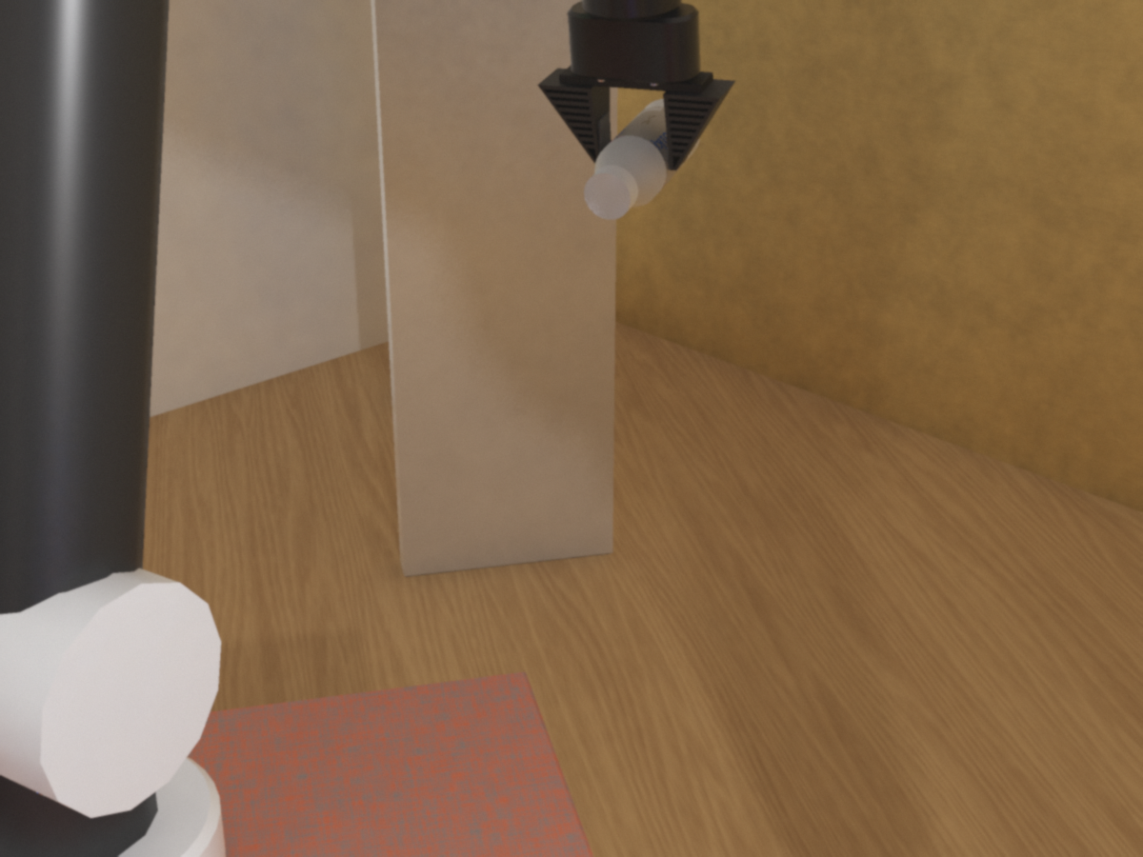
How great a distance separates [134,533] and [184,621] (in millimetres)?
42

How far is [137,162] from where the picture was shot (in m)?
0.60

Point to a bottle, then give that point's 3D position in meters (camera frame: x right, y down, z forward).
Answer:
(631, 166), at (0.037, -0.159, 0.969)

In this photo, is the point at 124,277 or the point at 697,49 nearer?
the point at 124,277

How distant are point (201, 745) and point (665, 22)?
48.1cm

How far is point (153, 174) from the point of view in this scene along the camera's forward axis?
61.1 centimetres

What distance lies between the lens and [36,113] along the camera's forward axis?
0.57 meters

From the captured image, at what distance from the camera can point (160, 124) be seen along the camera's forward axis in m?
0.61

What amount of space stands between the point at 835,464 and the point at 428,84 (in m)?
1.07

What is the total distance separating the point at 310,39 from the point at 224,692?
136.1 cm

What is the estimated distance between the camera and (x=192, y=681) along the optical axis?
666 millimetres

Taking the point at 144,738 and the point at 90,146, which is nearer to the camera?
the point at 90,146

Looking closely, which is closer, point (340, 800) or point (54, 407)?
point (54, 407)

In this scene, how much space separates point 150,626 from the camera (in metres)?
0.64

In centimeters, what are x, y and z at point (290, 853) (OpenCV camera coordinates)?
(-12.8, 19.3, 72.9)

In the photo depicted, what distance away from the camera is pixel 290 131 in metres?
3.02

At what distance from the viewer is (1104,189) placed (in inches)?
99.36

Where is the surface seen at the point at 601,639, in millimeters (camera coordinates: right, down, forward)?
(43, 301, 2288)
